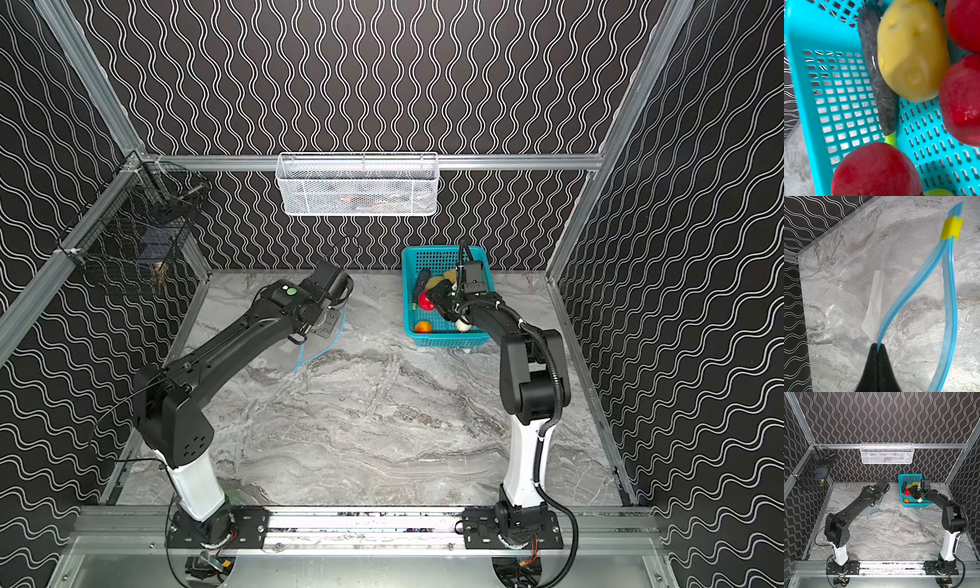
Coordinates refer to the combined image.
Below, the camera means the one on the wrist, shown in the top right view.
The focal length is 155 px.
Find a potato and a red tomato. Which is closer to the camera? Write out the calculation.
Potato: pixel (913, 51), depth: about 12.6 cm
Red tomato: pixel (876, 188), depth: about 7.7 cm
Compare the depths: 7.7 < 12.6
Closer: red tomato
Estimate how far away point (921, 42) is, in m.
0.125
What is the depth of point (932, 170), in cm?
17.2
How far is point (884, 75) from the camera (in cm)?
15.5
